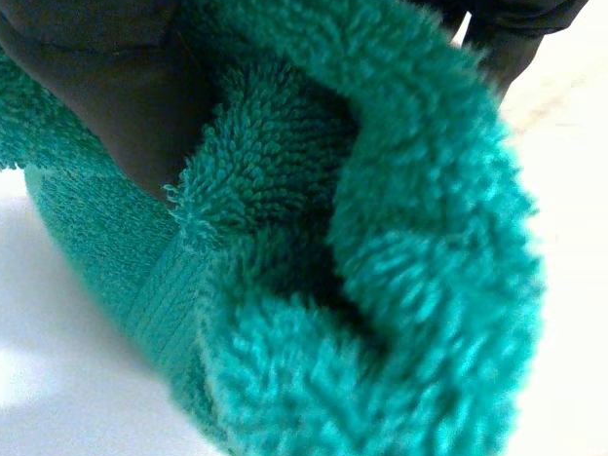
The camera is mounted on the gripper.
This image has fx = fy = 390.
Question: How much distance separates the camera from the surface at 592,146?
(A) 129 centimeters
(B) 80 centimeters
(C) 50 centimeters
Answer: C

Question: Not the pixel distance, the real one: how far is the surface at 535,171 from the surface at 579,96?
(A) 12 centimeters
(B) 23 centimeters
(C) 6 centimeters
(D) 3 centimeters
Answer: A

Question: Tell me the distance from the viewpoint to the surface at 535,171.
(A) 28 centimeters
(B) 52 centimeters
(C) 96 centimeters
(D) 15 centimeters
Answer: B

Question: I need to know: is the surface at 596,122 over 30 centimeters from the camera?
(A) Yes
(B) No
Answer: A

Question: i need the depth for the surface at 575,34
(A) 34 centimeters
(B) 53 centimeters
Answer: B

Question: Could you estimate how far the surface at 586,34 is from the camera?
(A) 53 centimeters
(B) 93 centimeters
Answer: A

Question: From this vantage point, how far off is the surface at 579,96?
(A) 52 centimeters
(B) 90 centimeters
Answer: A

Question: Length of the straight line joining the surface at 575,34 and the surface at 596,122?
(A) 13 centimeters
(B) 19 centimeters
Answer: A

